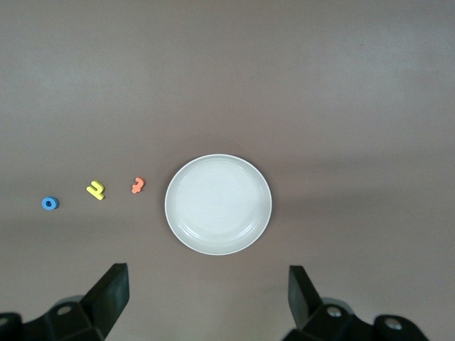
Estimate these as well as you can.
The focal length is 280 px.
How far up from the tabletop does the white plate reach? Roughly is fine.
The white plate rises 18 mm from the tabletop.
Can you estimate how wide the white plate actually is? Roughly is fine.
The estimated width of the white plate is 197 mm.
